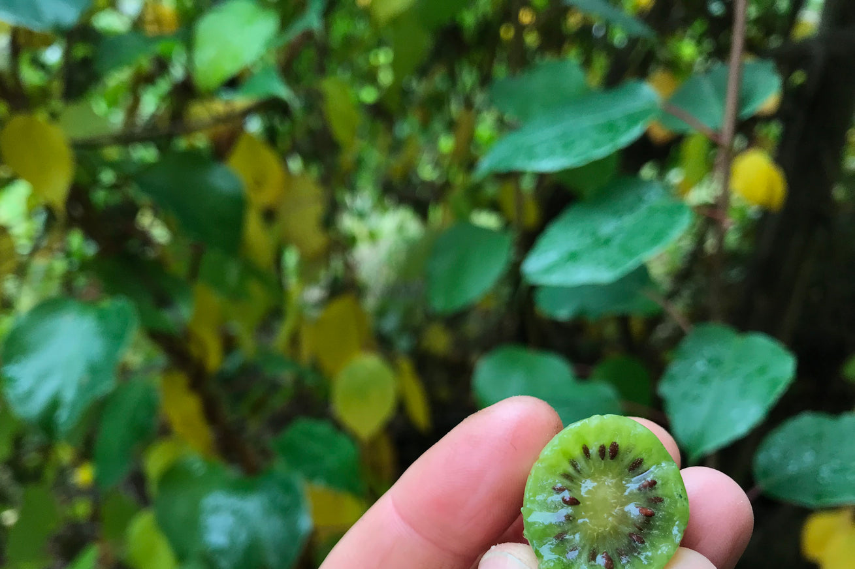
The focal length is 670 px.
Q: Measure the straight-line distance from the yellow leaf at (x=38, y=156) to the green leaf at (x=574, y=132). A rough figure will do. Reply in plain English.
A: From the yellow leaf at (x=38, y=156) to the green leaf at (x=574, y=132) it is 0.26m.
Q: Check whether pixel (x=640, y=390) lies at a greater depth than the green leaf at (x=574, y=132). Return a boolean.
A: true
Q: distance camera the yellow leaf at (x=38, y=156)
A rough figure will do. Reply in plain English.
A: The z-distance from the camera to the yellow leaf at (x=38, y=156) is 0.32m.
